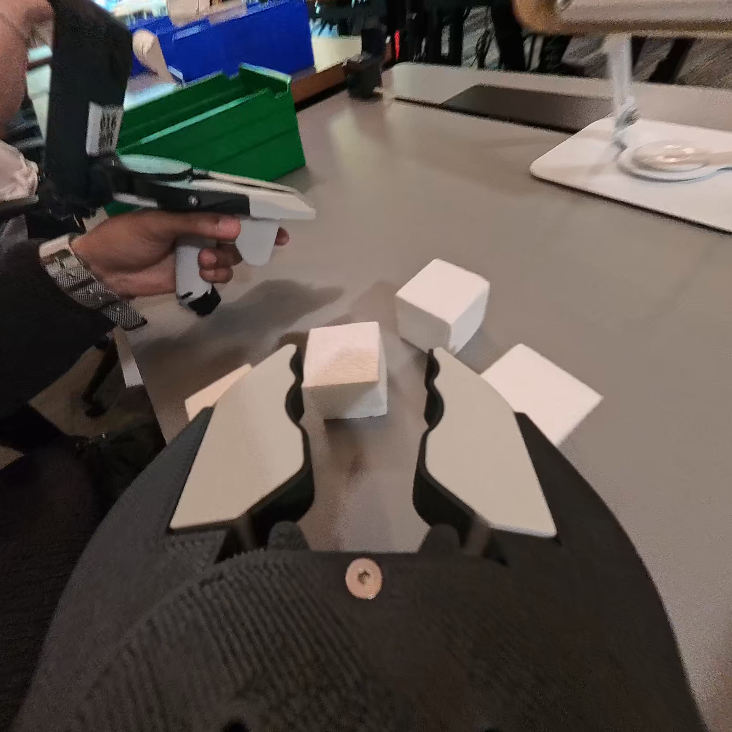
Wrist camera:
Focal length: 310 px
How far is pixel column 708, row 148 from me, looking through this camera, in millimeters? 324 millimeters from the camera.
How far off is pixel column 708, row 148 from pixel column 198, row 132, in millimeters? approx 579 millimeters
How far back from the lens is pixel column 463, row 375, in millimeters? Depth: 108 millimeters.
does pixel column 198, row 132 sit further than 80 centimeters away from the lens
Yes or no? no
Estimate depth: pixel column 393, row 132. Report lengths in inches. About 20 inches from the camera.
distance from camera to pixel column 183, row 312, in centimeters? Depth: 33 centimeters.
